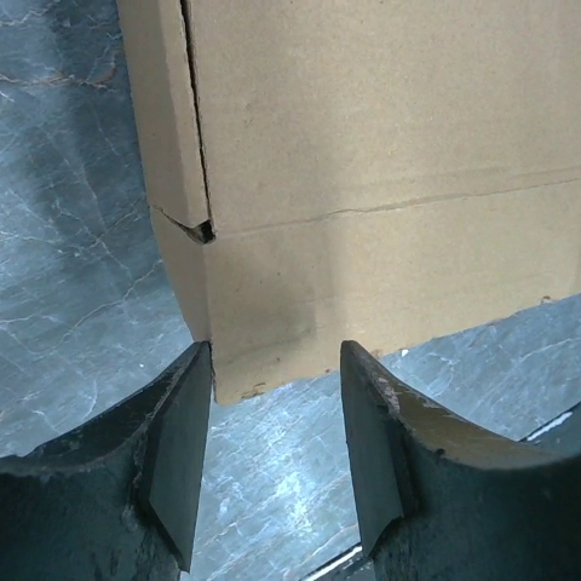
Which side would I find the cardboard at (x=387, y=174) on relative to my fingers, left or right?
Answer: Right!
